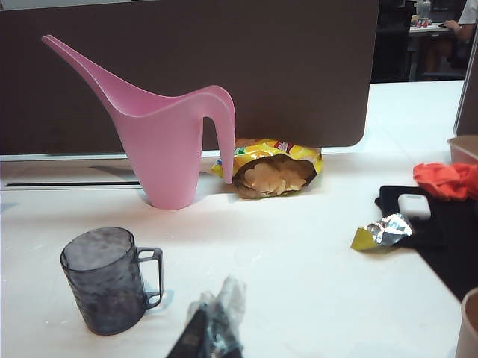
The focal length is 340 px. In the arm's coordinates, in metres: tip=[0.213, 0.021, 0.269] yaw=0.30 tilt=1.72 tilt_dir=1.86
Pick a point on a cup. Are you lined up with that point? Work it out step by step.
Cup: pixel (110, 279)
Going straight down, the gripper lands: below the picture
Gap right in the picture ≈ -0.145 m
Gap up in the picture ≈ 0.211 m
Picture right, in the arm's axes = (cos(yaw), sin(yaw)) = (cos(0.30), sin(0.30)) = (0.955, 0.296)
Picture up, in the arm's axes = (-sin(yaw), cos(yaw)) = (-0.296, 0.955)
Move = gap right × picture right + gap up × picture up = -0.145 × (0.955, 0.296) + 0.211 × (-0.296, 0.955) = (-0.201, 0.159) m
New position = tip + move = (0.213, 0.021) + (-0.201, 0.159) = (0.012, 0.180) m
Distance to move = √((-0.201)² + 0.159²) = 0.256 m
Lined up (within 0.02 m)? 0.256 ≥ 0.02, so no
